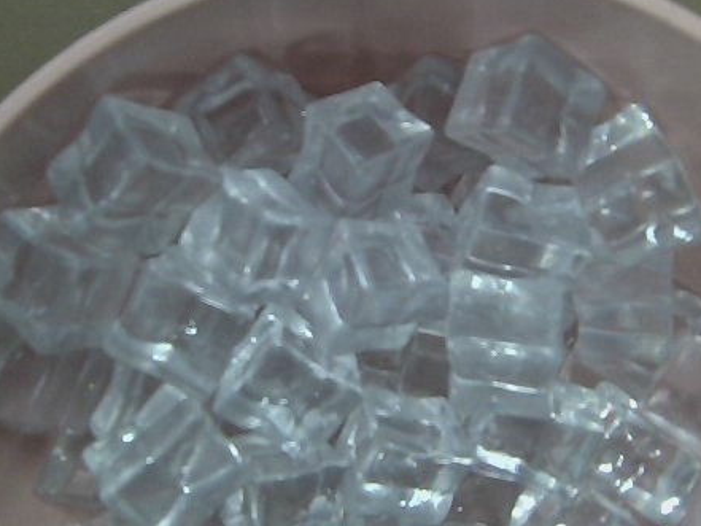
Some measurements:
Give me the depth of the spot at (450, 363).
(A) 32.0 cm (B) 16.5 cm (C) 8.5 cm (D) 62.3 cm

B

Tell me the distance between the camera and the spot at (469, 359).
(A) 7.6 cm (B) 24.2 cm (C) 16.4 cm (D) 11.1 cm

C

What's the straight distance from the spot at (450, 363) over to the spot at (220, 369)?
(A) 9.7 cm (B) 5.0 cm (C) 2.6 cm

B

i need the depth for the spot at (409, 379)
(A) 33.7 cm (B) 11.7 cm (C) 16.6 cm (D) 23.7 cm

C

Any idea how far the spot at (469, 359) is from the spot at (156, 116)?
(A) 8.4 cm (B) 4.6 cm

A

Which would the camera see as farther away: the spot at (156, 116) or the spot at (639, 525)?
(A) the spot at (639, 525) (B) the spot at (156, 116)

A

